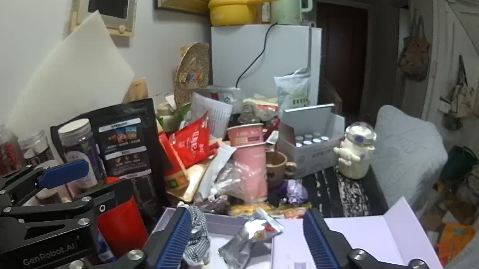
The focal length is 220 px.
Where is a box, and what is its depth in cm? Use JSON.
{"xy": [300, 121], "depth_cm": 61.2}
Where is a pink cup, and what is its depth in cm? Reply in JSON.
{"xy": [250, 158], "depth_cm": 47.1}
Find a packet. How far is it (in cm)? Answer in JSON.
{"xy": [262, 226], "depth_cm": 36.2}
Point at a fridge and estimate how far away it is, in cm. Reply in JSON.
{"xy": [235, 46], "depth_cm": 91.3}
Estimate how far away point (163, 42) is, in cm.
70.5
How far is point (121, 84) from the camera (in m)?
0.508
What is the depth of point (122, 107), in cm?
35.2
